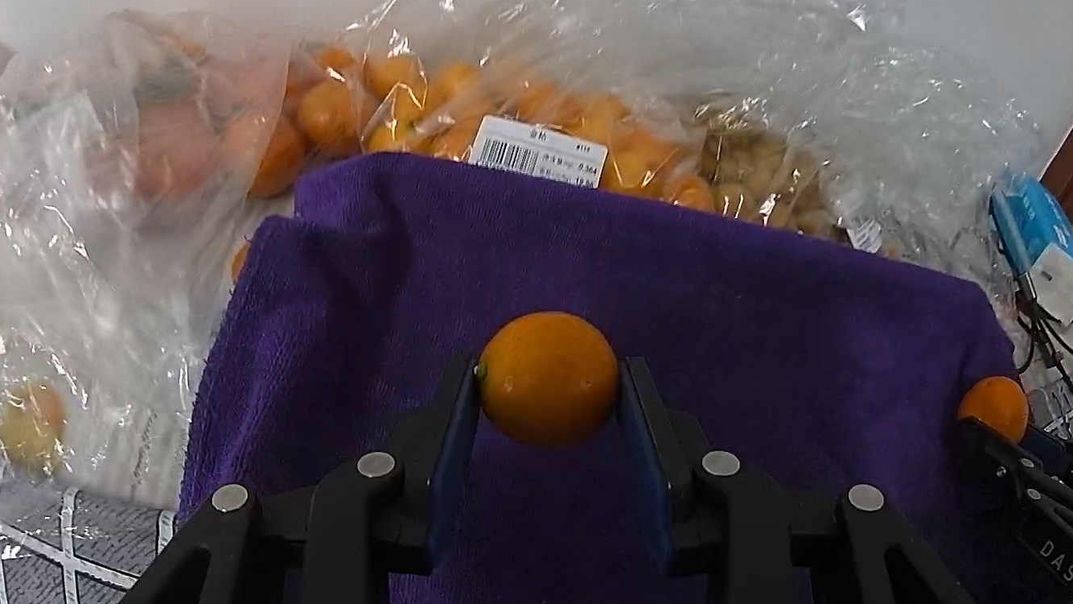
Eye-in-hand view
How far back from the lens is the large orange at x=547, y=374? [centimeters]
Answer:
10.4 centimeters.
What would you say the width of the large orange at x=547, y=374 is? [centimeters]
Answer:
3.1 centimeters.
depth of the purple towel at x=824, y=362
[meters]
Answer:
0.194 meters.
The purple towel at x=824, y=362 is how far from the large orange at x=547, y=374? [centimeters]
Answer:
15.6 centimeters.
